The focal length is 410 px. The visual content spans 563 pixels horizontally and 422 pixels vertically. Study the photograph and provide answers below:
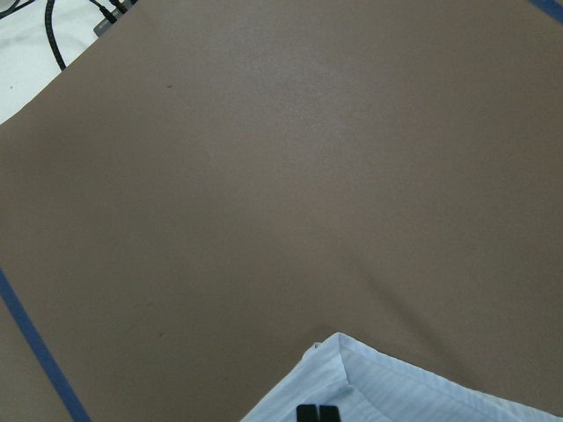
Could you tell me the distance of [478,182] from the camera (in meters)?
0.24

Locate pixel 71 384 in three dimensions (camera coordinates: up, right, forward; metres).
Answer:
(-0.115, -0.138, 0.266)

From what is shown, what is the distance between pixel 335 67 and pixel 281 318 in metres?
0.17

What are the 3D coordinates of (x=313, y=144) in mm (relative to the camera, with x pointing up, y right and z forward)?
(43, 20, 269)

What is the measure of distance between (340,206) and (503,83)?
12.7 cm

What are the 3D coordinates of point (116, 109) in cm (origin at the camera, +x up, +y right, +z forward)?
(7.6, -12.5, 30.6)

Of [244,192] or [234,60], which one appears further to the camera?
[234,60]

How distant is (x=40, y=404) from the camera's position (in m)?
0.27

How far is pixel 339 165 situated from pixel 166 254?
0.13 metres

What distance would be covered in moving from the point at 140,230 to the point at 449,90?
0.737ft

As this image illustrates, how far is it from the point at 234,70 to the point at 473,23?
16.4cm

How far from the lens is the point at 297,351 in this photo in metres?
0.24

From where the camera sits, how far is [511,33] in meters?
0.26

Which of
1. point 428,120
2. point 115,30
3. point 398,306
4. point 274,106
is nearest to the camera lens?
point 398,306

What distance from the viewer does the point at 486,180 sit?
243mm

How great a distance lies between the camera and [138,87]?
0.31 metres

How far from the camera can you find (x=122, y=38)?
0.32 meters

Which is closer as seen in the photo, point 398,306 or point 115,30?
point 398,306

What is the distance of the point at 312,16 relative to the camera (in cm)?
29.1

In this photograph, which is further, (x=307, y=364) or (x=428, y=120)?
(x=428, y=120)

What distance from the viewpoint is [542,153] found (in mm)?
241

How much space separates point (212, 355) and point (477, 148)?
20.7cm

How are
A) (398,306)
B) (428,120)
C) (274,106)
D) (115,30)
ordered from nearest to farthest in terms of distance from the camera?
(398,306), (428,120), (274,106), (115,30)
